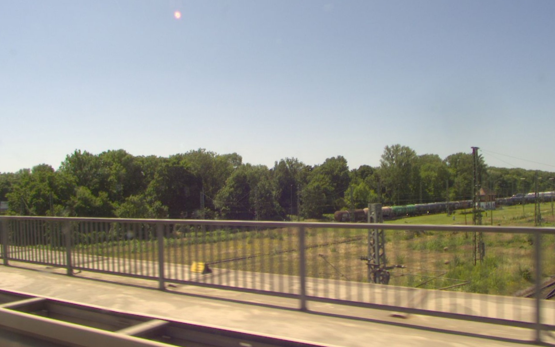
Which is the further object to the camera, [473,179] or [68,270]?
[473,179]

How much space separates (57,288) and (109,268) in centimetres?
167

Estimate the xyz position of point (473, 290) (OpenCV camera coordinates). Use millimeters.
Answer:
(17641, 10208, 39145)

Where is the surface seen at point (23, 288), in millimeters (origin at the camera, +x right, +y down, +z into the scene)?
(-3895, 1690, 6428)

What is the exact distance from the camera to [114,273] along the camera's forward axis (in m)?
6.78

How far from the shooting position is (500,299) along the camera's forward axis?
3836cm

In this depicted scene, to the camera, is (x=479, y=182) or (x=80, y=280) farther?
(x=479, y=182)

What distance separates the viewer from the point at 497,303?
1434 inches

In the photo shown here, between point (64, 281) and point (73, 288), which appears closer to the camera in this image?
point (73, 288)

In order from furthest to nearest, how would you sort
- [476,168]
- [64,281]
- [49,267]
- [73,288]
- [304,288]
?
1. [476,168]
2. [304,288]
3. [49,267]
4. [64,281]
5. [73,288]

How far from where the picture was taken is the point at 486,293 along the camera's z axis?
39.7 meters

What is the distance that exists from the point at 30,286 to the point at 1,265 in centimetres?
276

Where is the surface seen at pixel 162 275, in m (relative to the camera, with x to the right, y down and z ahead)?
(-1.67, 1.42, 6.17)

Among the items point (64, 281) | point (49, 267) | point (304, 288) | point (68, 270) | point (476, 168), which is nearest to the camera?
point (64, 281)

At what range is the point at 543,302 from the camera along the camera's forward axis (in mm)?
37305

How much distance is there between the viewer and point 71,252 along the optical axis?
750cm

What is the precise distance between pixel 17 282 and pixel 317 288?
38.3 meters

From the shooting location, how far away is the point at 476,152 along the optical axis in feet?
173

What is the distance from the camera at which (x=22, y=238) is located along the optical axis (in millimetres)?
8398

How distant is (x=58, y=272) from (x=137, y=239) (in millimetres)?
2217

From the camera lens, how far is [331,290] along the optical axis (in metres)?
42.0

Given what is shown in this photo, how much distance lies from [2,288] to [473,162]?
177 feet

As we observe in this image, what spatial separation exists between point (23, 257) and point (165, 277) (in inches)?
217
